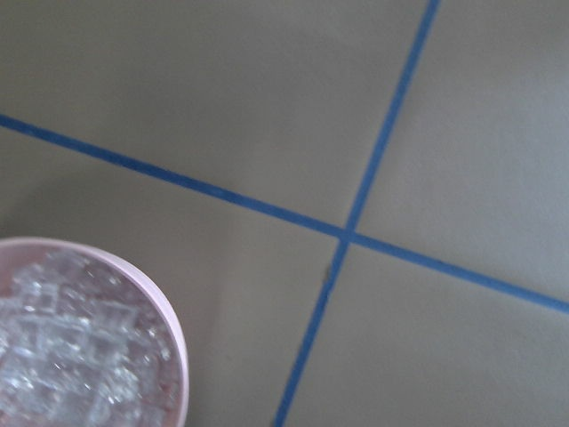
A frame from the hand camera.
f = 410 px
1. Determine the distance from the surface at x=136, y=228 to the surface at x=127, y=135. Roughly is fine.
That's roughly 8cm.
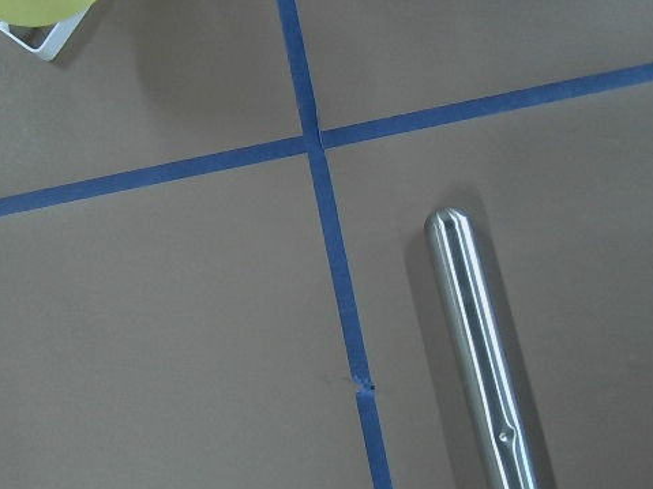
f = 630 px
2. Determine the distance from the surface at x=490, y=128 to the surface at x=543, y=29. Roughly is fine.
That's roughly 6cm.
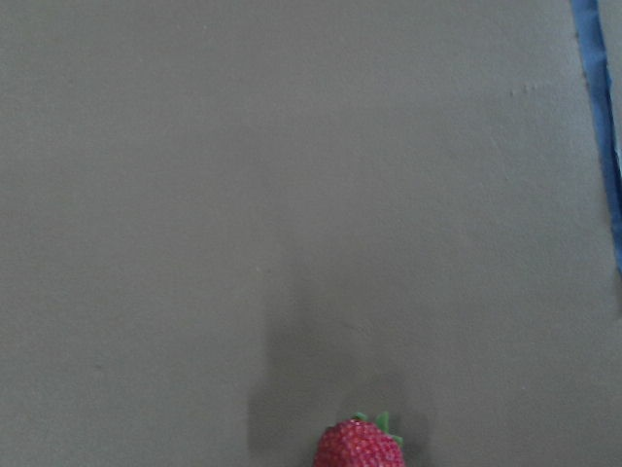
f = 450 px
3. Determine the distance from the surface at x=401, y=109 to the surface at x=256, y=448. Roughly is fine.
That's roughly 14cm.
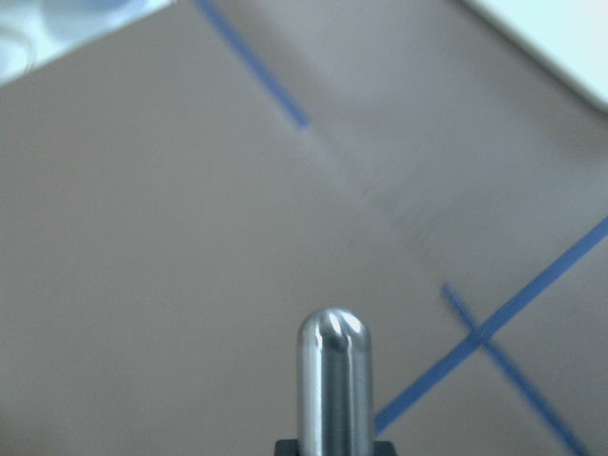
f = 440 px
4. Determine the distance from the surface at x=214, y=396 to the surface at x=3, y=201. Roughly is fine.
That's roughly 22cm.
